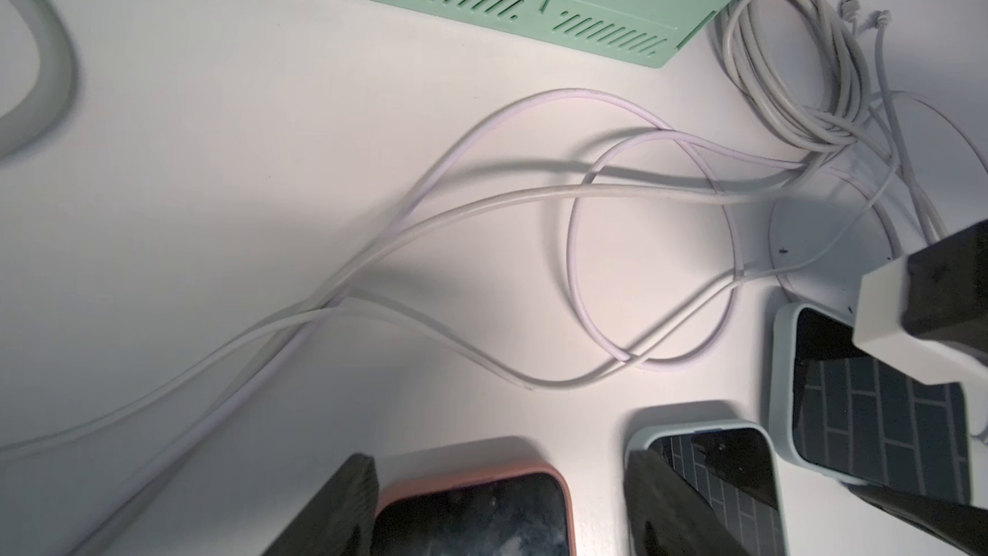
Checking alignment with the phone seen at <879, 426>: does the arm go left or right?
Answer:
right
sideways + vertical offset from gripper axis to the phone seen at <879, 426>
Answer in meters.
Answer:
right 0.171, then down 0.060
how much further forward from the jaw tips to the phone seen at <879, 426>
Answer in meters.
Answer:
0.055
